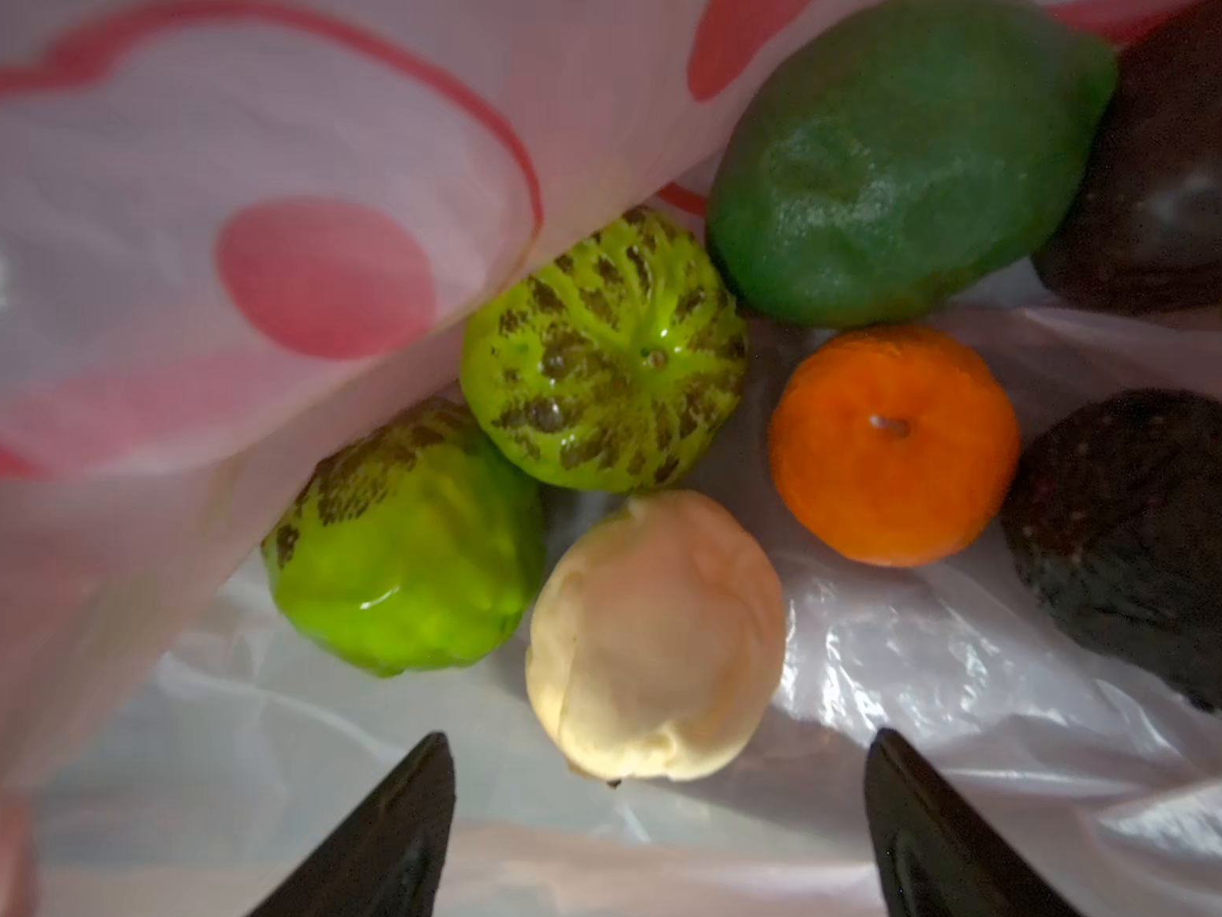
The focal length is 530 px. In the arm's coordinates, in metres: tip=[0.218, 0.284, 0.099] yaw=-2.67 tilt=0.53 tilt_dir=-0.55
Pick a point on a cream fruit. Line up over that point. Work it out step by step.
Cream fruit: pixel (655, 637)
Spot straight below the gripper: (680, 700)
Gap right in the picture ≈ -0.006 m
Gap up in the picture ≈ 0.013 m
Picture right, in the arm's axes = (cos(yaw), sin(yaw)) = (cos(-2.67), sin(-2.67)) = (-0.891, -0.454)
Picture up, in the arm's axes = (-sin(yaw), cos(yaw)) = (0.454, -0.891)
Move = gap right × picture right + gap up × picture up = -0.006 × (-0.891, -0.454) + 0.013 × (0.454, -0.891) = (0.011, -0.009) m
Goal = tip + move = (0.218, 0.284) + (0.011, -0.009) = (0.229, 0.275) m
Length of the move = √(0.011² + (-0.009)²) = 0.014 m
Lined up already (within 0.02 m)? 0.014 < 0.02, so yes
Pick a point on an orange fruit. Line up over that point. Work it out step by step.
Orange fruit: pixel (892, 447)
Spot straight below the gripper: (680, 700)
Gap right in the picture ≈ 0.046 m
Gap up in the picture ≈ 0.053 m
Picture right, in the arm's axes = (cos(yaw), sin(yaw)) = (cos(-2.67), sin(-2.67)) = (-0.891, -0.454)
Picture up, in the arm's axes = (-sin(yaw), cos(yaw)) = (0.454, -0.891)
Move = gap right × picture right + gap up × picture up = 0.046 × (-0.891, -0.454) + 0.053 × (0.454, -0.891) = (-0.017, -0.068) m
Goal = tip + move = (0.218, 0.284) + (-0.017, -0.068) = (0.201, 0.216) m
Length of the move = √((-0.017)² + (-0.068)²) = 0.070 m
Lined up already (within 0.02 m)? 0.070 ≥ 0.02, so no
